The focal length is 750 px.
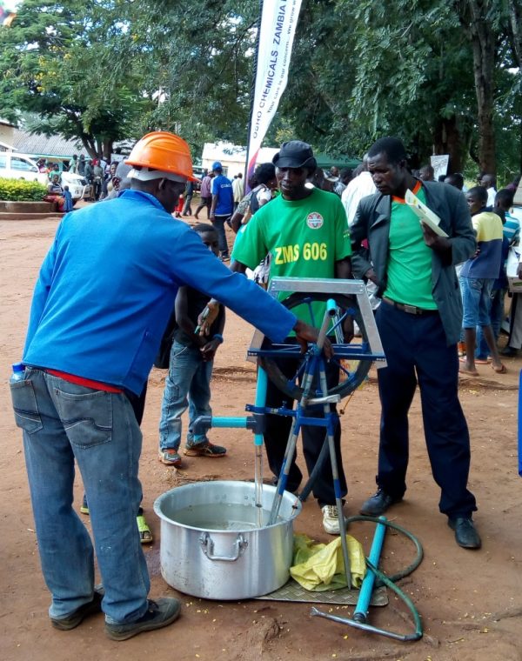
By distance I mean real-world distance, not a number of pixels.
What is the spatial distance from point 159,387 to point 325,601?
3.70 m

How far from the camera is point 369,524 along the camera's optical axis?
4254 mm

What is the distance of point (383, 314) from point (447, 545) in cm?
129

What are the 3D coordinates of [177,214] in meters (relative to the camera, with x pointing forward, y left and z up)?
(23.39, 2.61, 3.61)

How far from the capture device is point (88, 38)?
17.8 m

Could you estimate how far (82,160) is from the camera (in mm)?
33031

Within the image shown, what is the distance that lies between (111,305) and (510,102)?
10.8m

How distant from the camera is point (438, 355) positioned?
157 inches

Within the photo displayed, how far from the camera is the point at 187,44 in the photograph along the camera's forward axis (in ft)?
47.4

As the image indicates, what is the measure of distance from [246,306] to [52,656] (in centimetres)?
160

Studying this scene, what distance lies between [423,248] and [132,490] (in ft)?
6.61

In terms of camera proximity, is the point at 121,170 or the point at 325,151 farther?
the point at 325,151

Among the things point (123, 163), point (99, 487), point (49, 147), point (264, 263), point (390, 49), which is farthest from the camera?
point (49, 147)

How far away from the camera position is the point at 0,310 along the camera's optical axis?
32.2 feet

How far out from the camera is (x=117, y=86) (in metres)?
16.9

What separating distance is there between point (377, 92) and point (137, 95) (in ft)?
64.8

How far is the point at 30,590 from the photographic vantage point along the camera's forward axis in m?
3.51

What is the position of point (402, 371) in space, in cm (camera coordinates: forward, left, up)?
(413, -78, -23)

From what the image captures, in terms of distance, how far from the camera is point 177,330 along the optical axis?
4828 mm

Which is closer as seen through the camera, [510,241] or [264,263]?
[264,263]

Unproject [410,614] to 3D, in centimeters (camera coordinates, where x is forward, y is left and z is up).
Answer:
(332, -66, -125)

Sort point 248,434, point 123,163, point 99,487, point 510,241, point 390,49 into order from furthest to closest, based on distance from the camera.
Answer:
point 390,49 → point 510,241 → point 248,434 → point 123,163 → point 99,487
